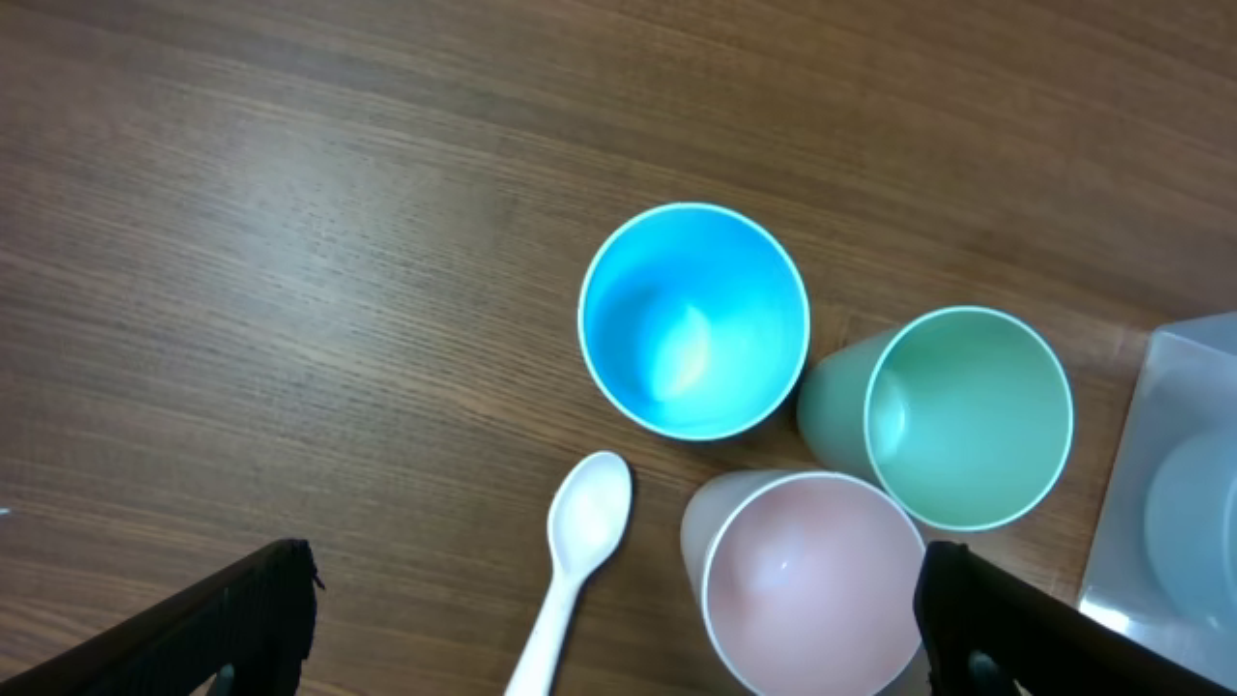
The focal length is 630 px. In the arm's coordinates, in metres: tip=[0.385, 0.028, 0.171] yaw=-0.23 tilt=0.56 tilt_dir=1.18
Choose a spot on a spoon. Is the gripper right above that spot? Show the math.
Spoon: pixel (590, 509)
Going straight down, the gripper lands at: (574, 467)
Error right in the image ≈ 0.006 m
Error up in the image ≈ -0.018 m
Image right, in the arm's axes = (cos(yaw), sin(yaw)) = (cos(-0.23), sin(-0.23)) = (0.974, -0.228)
Image up, in the arm's axes = (-sin(yaw), cos(yaw)) = (0.228, 0.974)
Move = error right * image right + error up * image up = 0.006 * (0.974, -0.228) + (-0.018) * (0.228, 0.974) = (0.002, -0.019) m
Goal = tip + move = (0.385, 0.028) + (0.002, -0.019) = (0.387, 0.009) m
Distance to move = sqrt(0.002^2 + (-0.019)^2) = 0.019 m
Lined up (within 0.02 m)? 0.019 < 0.02, so yes
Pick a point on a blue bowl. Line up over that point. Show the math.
Blue bowl: pixel (692, 296)
Going straight down, the gripper lands at: (574, 467)
Error right in the image ≈ 0.050 m
Error up in the image ≈ 0.074 m
Image right, in the arm's axes = (cos(yaw), sin(yaw)) = (cos(-0.23), sin(-0.23)) = (0.974, -0.228)
Image up, in the arm's axes = (-sin(yaw), cos(yaw)) = (0.228, 0.974)
Move = error right * image right + error up * image up = 0.050 * (0.974, -0.228) + 0.074 * (0.228, 0.974) = (0.066, 0.061) m
Goal = tip + move = (0.385, 0.028) + (0.066, 0.061) = (0.451, 0.089) m
Distance to move = sqrt(0.066^2 + 0.061^2) = 0.090 m
Lined up to begin with (within 0.02 m)? 0.090 >= 0.02, so no
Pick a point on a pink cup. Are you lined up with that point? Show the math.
Pink cup: pixel (758, 540)
Going straight down, the gripper lands at: (574, 467)
Error right in the image ≈ 0.082 m
Error up in the image ≈ -0.032 m
Image right, in the arm's axes = (cos(yaw), sin(yaw)) = (cos(-0.23), sin(-0.23)) = (0.974, -0.228)
Image up, in the arm's axes = (-sin(yaw), cos(yaw)) = (0.228, 0.974)
Move = error right * image right + error up * image up = 0.082 * (0.974, -0.228) + (-0.032) * (0.228, 0.974) = (0.073, -0.050) m
Goal = tip + move = (0.385, 0.028) + (0.073, -0.050) = (0.458, -0.022) m
Distance to move = sqrt(0.073^2 + (-0.050)^2) = 0.088 m
Lined up (within 0.02 m)? 0.088 >= 0.02, so no
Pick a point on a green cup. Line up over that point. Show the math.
Green cup: pixel (938, 405)
Going straight down, the gripper lands at: (574, 467)
Error right in the image ≈ 0.158 m
Error up in the image ≈ 0.028 m
Image right, in the arm's axes = (cos(yaw), sin(yaw)) = (cos(-0.23), sin(-0.23)) = (0.974, -0.228)
Image up, in the arm's axes = (-sin(yaw), cos(yaw)) = (0.228, 0.974)
Move = error right * image right + error up * image up = 0.158 * (0.974, -0.228) + 0.028 * (0.228, 0.974) = (0.160, -0.009) m
Goal = tip + move = (0.385, 0.028) + (0.160, -0.009) = (0.545, 0.019) m
Distance to move = sqrt(0.160^2 + (-0.009)^2) = 0.160 m
Lined up to begin with (within 0.02 m)? 0.160 >= 0.02, so no
